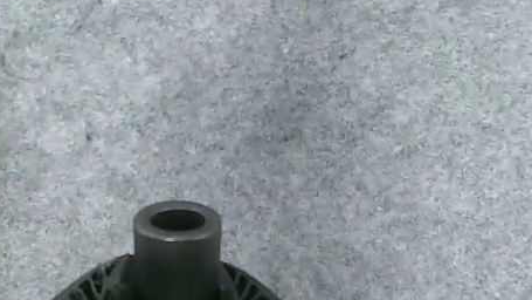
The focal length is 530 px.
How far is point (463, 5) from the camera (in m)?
0.289
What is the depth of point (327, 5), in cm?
29.6
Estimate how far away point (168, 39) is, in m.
0.300
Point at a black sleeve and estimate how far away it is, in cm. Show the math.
Location: (178, 286)
Opposite edges: (138, 289), (219, 289)
Span in pixels = 219 - 138 = 81 px
Real span ~ 1.8 cm
Distance = focal length * real span / span in pixels = 530 * 1.8 / 81 = 11.8 cm
